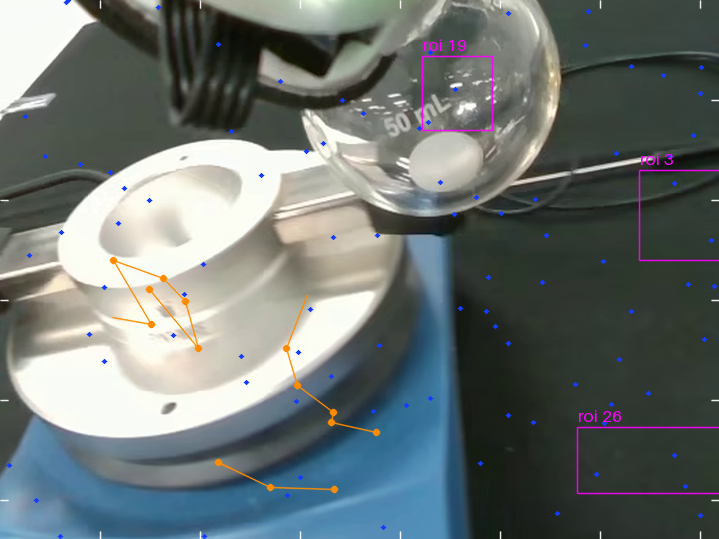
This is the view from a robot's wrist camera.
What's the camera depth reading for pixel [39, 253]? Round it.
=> about 29 centimeters
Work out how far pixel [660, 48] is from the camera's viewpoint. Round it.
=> about 50 centimeters
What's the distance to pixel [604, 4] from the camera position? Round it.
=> about 56 centimeters
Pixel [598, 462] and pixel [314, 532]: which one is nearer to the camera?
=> pixel [314, 532]
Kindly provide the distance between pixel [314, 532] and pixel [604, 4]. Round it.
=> about 45 centimeters
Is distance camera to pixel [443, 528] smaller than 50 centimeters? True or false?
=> true
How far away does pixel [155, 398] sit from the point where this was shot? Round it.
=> about 25 centimeters
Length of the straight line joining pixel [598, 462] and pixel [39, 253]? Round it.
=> about 21 centimeters
